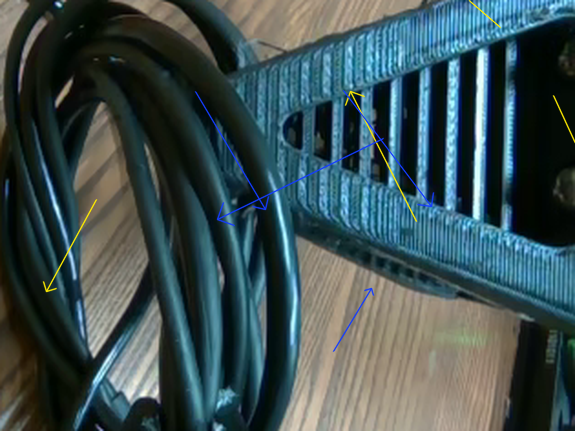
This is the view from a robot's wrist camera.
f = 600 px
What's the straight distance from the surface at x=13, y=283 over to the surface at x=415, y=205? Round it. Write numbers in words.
four inches

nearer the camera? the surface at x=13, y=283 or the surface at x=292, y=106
the surface at x=292, y=106

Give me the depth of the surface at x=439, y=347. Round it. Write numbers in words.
fourteen inches

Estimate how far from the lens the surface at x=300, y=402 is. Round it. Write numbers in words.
ten inches

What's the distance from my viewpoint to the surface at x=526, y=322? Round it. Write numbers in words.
eighteen inches

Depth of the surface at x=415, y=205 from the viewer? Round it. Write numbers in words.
four inches

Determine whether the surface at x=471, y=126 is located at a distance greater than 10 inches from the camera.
no

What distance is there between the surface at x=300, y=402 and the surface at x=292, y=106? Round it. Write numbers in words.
seven inches

